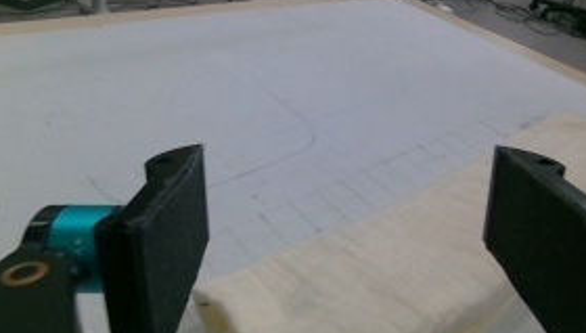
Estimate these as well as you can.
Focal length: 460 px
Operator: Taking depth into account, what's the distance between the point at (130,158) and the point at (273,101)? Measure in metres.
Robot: 0.116 metres
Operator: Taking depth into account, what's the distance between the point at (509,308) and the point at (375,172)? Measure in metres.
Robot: 0.108 metres
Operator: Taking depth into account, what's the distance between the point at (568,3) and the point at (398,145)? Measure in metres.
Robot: 3.735 metres
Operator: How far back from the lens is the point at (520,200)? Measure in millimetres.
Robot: 89 millimetres
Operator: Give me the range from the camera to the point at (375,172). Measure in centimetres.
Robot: 28.4 centimetres
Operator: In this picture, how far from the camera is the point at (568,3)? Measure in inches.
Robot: 128.3 inches
